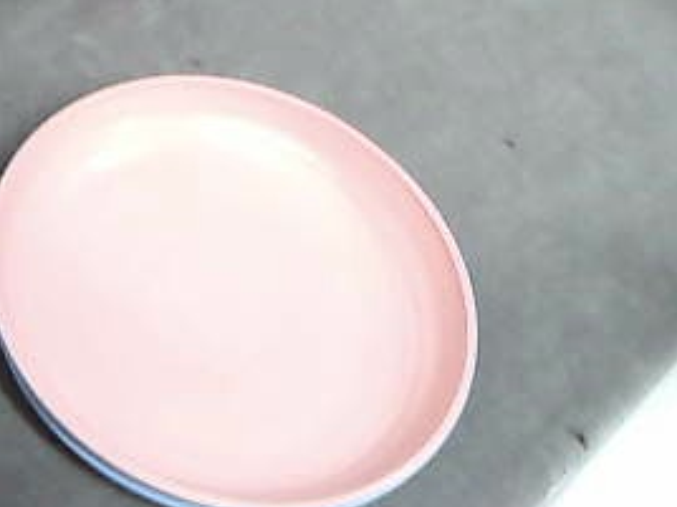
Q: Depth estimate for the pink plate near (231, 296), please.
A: 0.482 m
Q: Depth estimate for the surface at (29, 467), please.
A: 0.424 m
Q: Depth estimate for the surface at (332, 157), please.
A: 0.526 m
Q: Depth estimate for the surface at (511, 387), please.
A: 0.511 m
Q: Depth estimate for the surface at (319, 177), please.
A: 0.525 m
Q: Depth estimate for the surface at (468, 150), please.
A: 0.584 m
